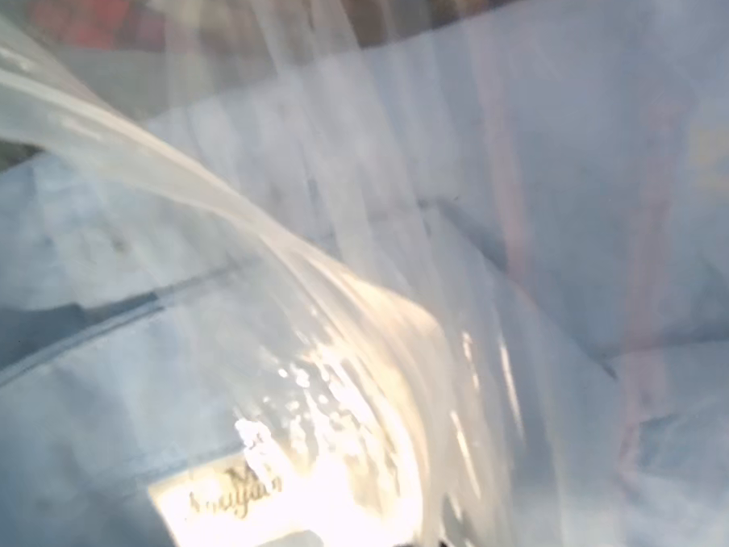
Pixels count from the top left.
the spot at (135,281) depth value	131 mm
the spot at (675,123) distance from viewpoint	120 mm
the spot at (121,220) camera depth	132 mm
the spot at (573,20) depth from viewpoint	127 mm
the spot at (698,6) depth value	119 mm
